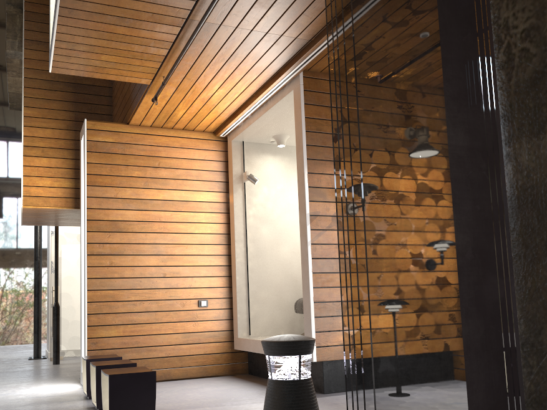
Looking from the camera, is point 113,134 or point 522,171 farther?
point 113,134

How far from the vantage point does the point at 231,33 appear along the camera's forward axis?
4.65 meters

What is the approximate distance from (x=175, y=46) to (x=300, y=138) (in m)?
1.40

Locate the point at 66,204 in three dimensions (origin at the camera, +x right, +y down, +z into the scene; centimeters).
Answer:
(-277, 0, 732)

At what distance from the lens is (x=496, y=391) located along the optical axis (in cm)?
257

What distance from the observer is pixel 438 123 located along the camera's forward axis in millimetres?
2705

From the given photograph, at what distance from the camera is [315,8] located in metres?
4.31

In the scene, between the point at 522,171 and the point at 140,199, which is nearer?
the point at 522,171

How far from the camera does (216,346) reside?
662 centimetres

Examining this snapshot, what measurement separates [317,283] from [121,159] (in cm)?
296

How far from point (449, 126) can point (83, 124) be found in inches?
195

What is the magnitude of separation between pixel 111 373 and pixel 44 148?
4.34 meters

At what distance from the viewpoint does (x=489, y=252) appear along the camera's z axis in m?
2.70

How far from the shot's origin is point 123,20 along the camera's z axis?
434 cm

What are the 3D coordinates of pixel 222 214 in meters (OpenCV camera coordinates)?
(-0.65, 0.12, 6.97)

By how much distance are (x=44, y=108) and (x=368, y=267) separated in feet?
20.8

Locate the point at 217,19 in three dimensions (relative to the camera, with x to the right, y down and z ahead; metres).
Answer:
(-0.44, -1.44, 4.38)

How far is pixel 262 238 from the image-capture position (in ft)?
22.8

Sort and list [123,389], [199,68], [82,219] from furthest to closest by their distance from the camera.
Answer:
[82,219] > [199,68] > [123,389]

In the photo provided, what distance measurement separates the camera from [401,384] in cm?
236

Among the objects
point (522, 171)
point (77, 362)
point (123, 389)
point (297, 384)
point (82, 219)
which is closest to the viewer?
point (522, 171)

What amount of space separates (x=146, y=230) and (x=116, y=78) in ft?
6.27

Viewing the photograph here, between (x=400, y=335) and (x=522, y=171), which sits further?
(x=400, y=335)
